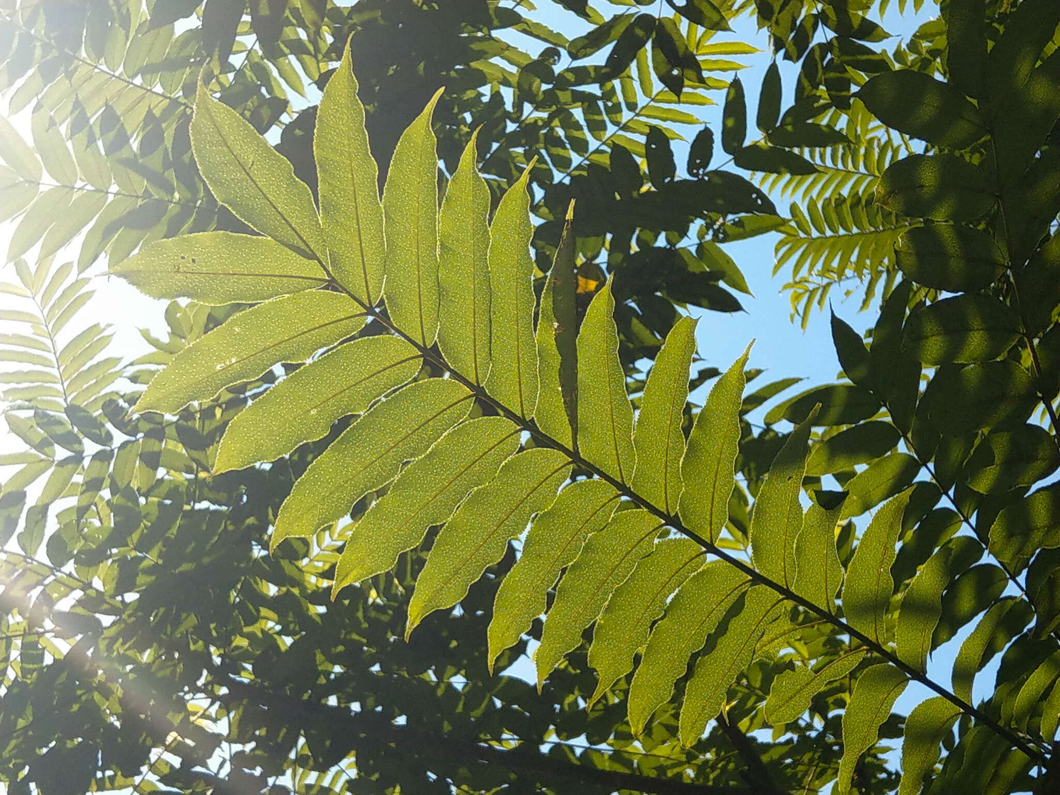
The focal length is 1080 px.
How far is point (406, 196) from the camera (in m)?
0.396
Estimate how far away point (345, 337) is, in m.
0.415
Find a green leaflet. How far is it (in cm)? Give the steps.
Position in the image: (349, 188)
Opposite edges: (347, 43), (366, 304)
Size in pixels = sqrt((366 - 347)^2 + (304 - 43)^2) = 262 px
True size ≈ 9.5 cm
Distance from the camera = focal length * true size / size in pixels = 1080 * 9.5 / 262 = 39.2 cm
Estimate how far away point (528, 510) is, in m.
0.435
